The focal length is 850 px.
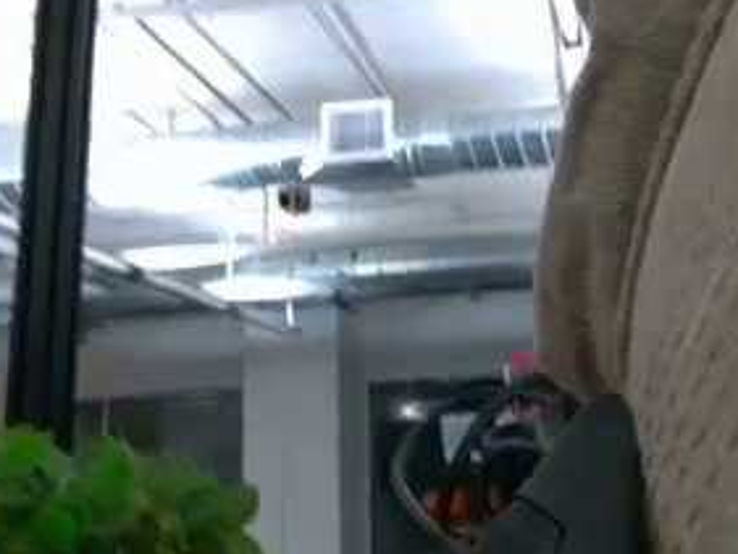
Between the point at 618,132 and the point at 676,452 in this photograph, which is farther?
the point at 618,132

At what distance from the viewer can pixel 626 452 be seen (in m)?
0.080

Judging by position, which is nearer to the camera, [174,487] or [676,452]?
[676,452]

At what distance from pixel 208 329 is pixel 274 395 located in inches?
22.82

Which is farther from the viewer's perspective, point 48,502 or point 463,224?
point 463,224

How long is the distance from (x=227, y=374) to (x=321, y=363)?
57.9cm

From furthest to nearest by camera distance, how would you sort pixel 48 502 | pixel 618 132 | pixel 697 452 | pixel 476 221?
pixel 476 221 → pixel 48 502 → pixel 618 132 → pixel 697 452

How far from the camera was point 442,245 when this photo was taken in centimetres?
489.8

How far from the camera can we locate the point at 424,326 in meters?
5.211

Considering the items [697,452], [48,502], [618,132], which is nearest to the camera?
[697,452]

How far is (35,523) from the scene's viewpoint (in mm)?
486

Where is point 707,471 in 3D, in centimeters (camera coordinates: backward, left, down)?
(-7.3, -3.1, 1.8)

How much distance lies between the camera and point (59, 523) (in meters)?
0.490

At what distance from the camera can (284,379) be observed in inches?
214.15

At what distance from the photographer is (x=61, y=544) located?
1.601 feet

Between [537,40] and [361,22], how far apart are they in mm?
803

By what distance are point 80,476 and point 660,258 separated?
1.570 ft

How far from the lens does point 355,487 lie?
203.94 inches

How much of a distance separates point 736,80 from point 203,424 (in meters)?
5.535

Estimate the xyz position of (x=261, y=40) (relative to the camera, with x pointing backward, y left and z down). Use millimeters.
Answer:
(-4037, 457, -1072)

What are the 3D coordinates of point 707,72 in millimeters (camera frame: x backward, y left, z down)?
(-97, -41, -25)

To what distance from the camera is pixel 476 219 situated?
486.6 cm

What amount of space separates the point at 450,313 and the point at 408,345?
318 millimetres
